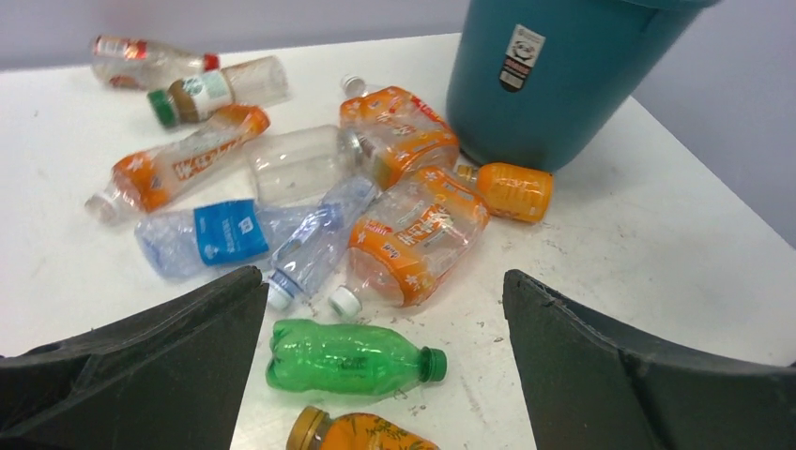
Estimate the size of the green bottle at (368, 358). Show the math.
Actual size ~ 15.5 cm
Edge pixels: (272, 354), (445, 362)
Size in pixels = sqrt((445 - 272)**2 + (362 - 354)**2) = 173 px
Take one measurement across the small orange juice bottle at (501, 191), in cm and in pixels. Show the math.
Actual size ~ 6.3 cm
Edge pixels: (497, 214), (508, 164)
Size in pixels = sqrt((508 - 497)**2 + (214 - 164)**2) = 51 px
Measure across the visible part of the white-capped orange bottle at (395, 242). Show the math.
Actual size ~ 10.3 cm
Edge pixels: (363, 215), (442, 282)
Size in pixels = sqrt((442 - 363)**2 + (282 - 215)**2) = 104 px
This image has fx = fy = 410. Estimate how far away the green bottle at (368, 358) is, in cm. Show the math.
Distance = focal length * actual size / size in pixels = 410 * 15.5 / 173 = 36.7 cm
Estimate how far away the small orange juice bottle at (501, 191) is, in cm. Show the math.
Distance = focal length * actual size / size in pixels = 410 * 6.3 / 51 = 50.6 cm
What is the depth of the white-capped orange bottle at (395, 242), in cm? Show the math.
Distance = focal length * actual size / size in pixels = 410 * 10.3 / 104 = 40.6 cm
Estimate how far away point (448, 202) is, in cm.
43.8
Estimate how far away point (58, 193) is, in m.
0.437
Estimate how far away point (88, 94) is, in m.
0.523
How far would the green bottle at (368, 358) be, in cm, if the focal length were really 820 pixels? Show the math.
Distance = focal length * actual size / size in pixels = 820 * 15.5 / 173 = 73.5 cm
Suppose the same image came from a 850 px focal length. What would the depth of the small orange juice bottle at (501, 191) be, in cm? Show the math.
Distance = focal length * actual size / size in pixels = 850 * 6.3 / 51 = 105.0 cm
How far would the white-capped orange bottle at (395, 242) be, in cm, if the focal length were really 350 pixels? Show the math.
Distance = focal length * actual size / size in pixels = 350 * 10.3 / 104 = 34.7 cm
